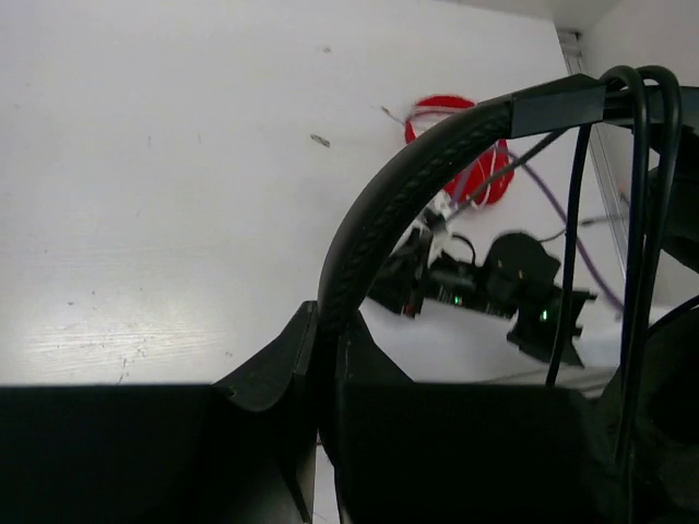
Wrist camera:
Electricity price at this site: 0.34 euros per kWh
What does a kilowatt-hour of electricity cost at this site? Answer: It costs 0.34 euros per kilowatt-hour.
Which one is less deep in the scene, point <223, 353> or the spot at <437, 107>? Answer: Point <223, 353>
Is the camera more than 30 centimeters away from point <99, 344>? Answer: Yes
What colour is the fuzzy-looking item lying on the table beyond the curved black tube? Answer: Red, with some white
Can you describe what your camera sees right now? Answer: I see a white, slightly marked tabletop, with dark gripper parts along the bottom and a curved black tube rising in front of the view. Towards the right there is a red and white item, a black device with small green lights, and several cables.
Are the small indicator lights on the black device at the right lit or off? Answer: They are lit.
